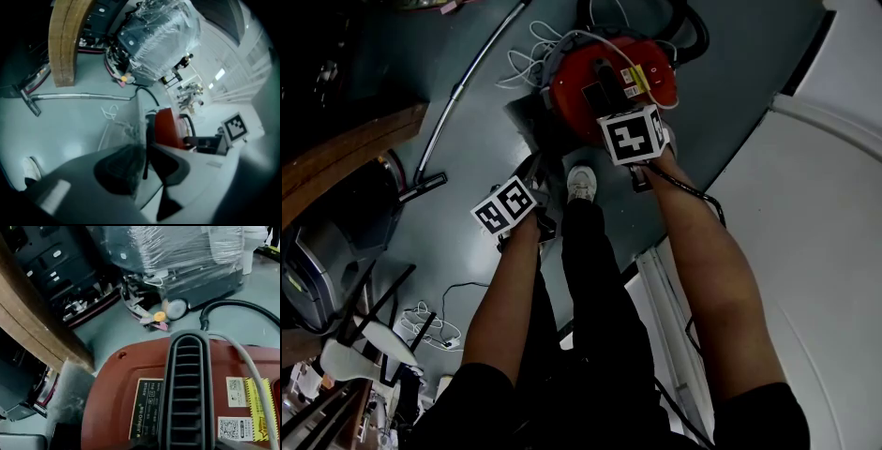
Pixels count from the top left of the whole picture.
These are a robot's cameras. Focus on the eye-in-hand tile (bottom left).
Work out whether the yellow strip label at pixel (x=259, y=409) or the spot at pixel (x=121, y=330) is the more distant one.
The spot at pixel (x=121, y=330) is the farther one.
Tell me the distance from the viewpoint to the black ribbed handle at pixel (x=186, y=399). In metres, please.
I'd say 0.086 metres.
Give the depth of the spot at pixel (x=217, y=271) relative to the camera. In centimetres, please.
Around 66.1 centimetres.
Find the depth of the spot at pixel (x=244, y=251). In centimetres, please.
About 80.1 centimetres from the camera.
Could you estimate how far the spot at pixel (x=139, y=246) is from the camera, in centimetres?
The depth is 56.7 centimetres.
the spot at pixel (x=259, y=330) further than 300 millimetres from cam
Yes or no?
Yes
